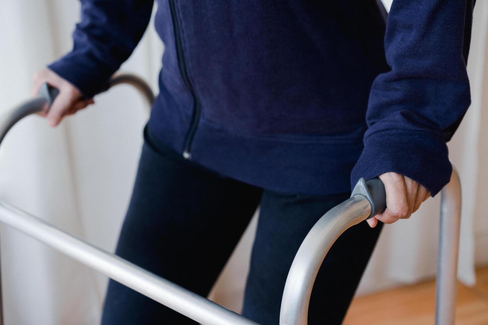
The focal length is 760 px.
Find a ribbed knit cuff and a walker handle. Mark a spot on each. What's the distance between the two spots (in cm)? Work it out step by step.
Ribbed knit cuff: at (405, 158), depth ~ 93.0 cm
Walker handle: at (371, 194), depth ~ 91.9 cm
Gap in the image plane ~ 6.2 cm
Depth gap = 93.0 - 91.9 = 1.1 cm
Total distance = sqrt(gap in the image plane**2 + depth gap**2) = sqrt(6.2**2 + 1.1**2) = 6.3 cm
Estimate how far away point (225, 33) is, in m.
1.073
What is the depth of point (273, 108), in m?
1.114
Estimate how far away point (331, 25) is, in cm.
104.1
